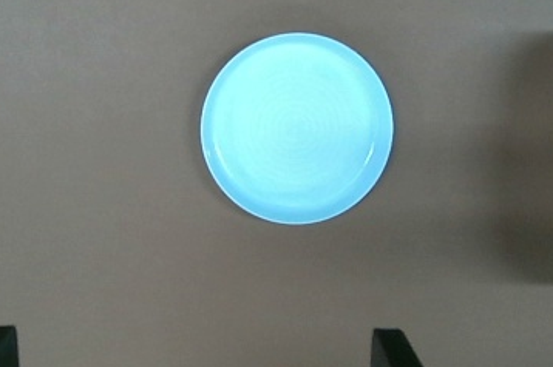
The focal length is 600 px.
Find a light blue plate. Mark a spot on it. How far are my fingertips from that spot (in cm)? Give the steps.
Where the fingertips would meet: at (194, 362), depth: about 16.4 cm
Light blue plate: at (297, 125), depth: about 59.3 cm
Ahead = object depth - fingertip depth = 59.3 - 16.4 = 42.9 cm
Right of the fingertips: about 7.5 cm
Down from the fingertips: about -7.3 cm
Total distance = sqrt(ahead^2 + right^2 + down^2) = sqrt(42.9^2 + 7.5^2 + (-7.3)^2) = 44.2 cm
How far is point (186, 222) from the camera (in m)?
0.606
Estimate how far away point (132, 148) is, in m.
0.599
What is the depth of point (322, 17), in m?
0.590
